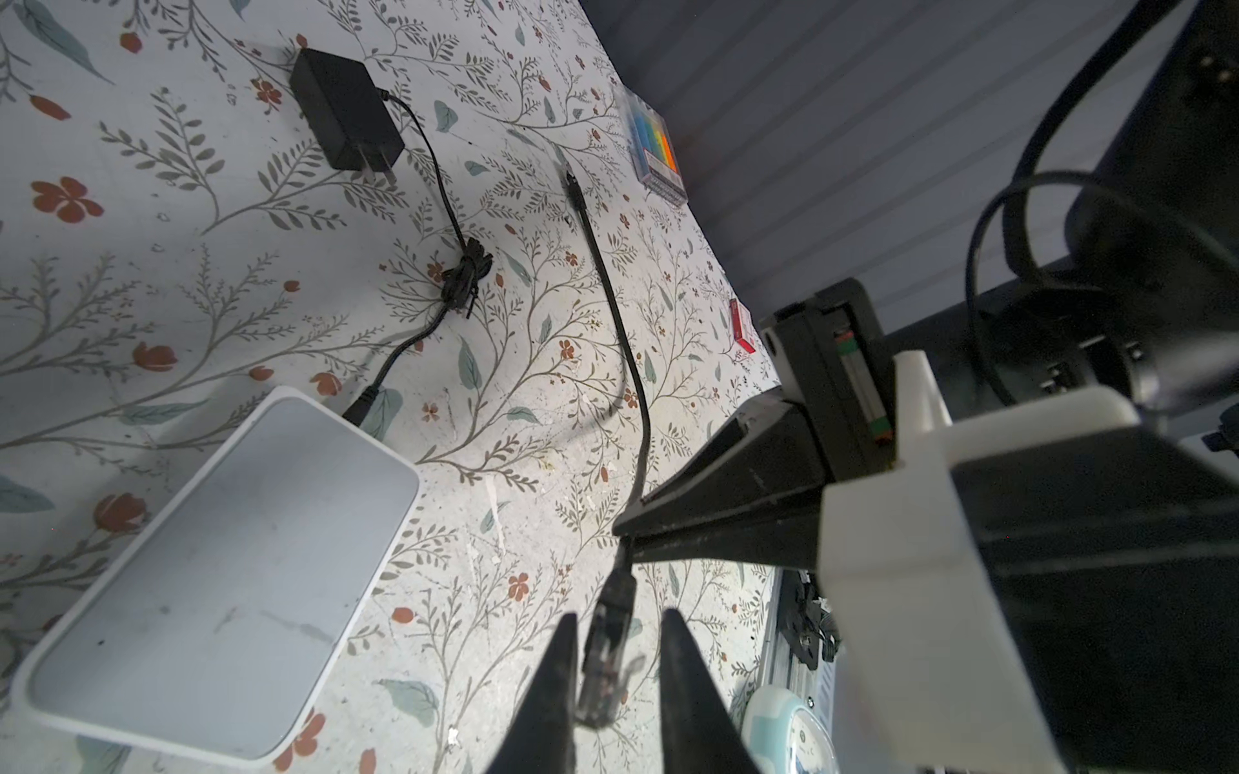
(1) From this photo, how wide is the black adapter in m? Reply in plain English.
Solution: 0.041 metres
